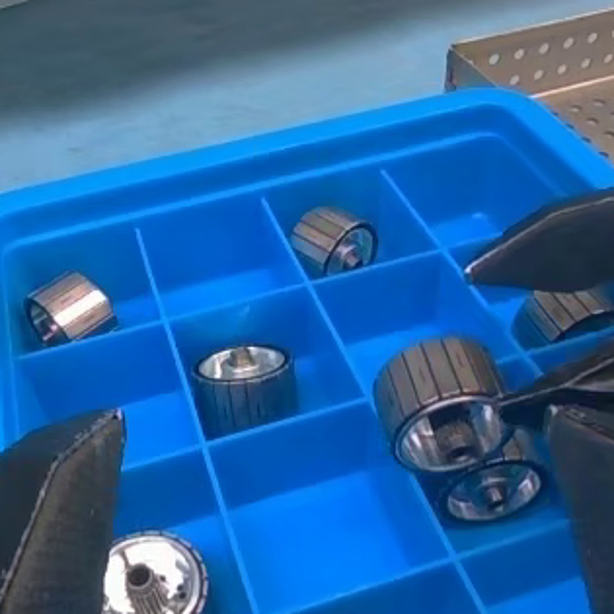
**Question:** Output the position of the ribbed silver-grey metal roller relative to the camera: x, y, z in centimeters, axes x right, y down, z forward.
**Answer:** (4.7, 0.6, 20.1)

